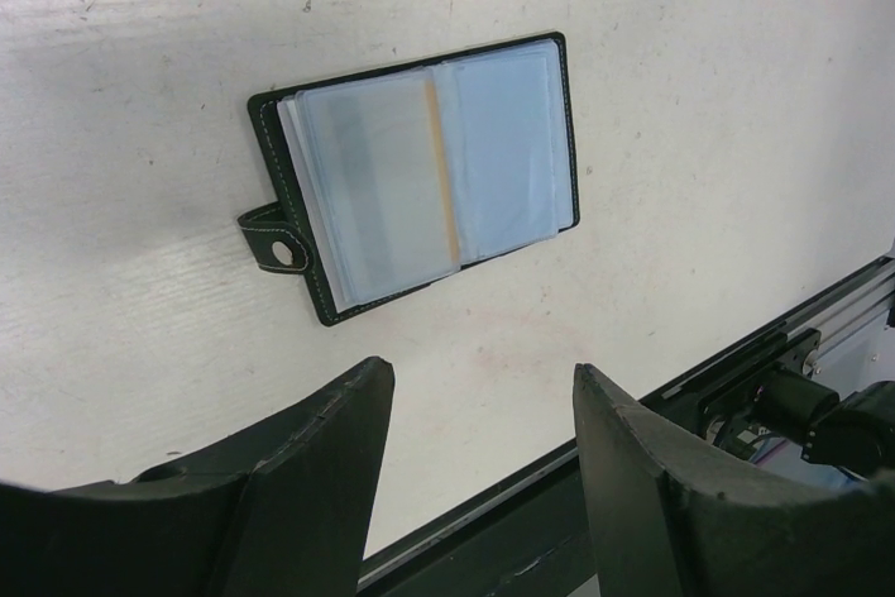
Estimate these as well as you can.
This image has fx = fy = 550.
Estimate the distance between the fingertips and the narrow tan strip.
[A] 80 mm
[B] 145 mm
[B]
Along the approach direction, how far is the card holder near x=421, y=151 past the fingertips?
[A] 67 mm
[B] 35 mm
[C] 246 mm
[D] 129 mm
[D]
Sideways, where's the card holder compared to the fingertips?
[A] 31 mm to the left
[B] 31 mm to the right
[A]
